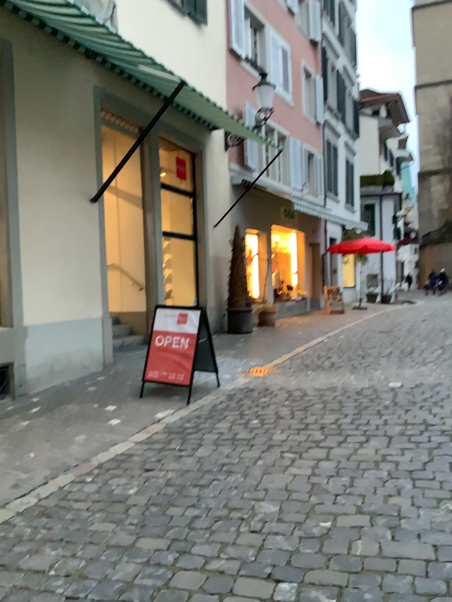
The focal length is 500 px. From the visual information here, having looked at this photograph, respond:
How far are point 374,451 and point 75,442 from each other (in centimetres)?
241

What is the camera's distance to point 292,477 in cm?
314

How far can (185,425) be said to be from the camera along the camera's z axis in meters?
4.45

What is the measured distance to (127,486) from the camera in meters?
3.25

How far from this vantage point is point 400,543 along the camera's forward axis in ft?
7.50

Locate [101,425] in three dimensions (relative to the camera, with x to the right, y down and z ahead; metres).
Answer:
(-1.14, 1.21, 4.57)

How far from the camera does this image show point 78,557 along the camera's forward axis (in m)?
2.48

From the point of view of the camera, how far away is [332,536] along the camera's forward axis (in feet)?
7.91

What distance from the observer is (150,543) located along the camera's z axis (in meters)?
2.53

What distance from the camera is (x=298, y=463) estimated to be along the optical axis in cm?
335

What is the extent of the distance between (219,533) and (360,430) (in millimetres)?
1713

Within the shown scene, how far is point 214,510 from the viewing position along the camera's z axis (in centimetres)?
281

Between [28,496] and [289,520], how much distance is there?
1751mm

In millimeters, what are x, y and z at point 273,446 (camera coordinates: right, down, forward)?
(358, 1138, 3717)

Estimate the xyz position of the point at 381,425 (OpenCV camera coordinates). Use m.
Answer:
(1.23, 1.03, 3.92)
